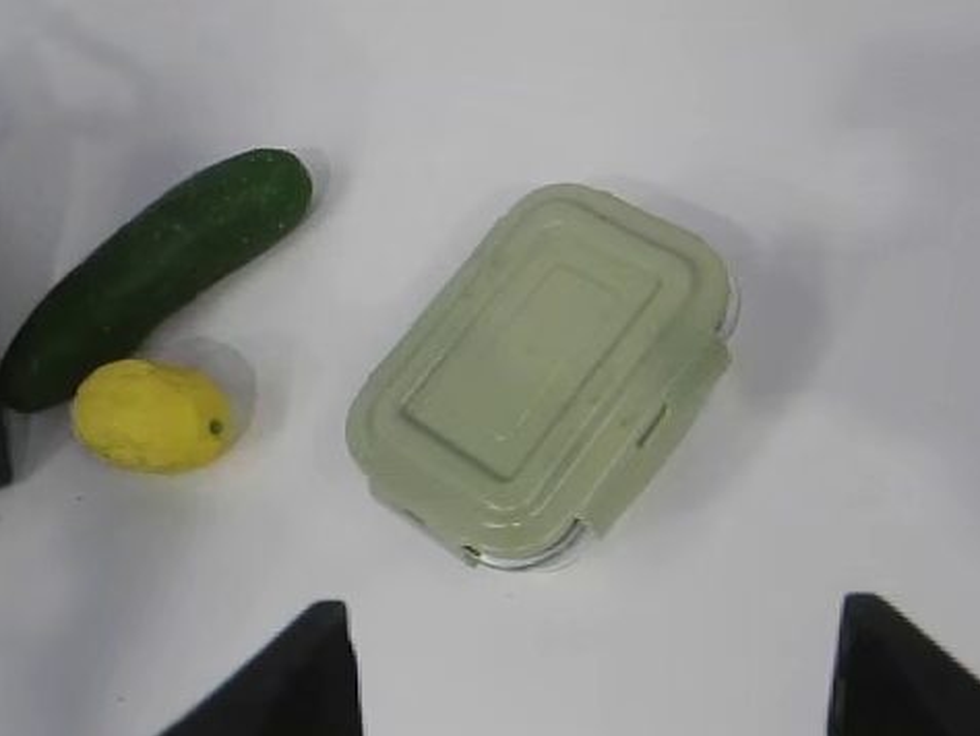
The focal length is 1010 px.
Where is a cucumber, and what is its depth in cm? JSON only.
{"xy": [242, 203], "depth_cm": 46.1}
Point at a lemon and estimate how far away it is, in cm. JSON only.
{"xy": [145, 414], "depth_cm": 41.1}
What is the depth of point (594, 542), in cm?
39.1
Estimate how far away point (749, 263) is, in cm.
42.6
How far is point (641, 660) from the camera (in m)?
0.369
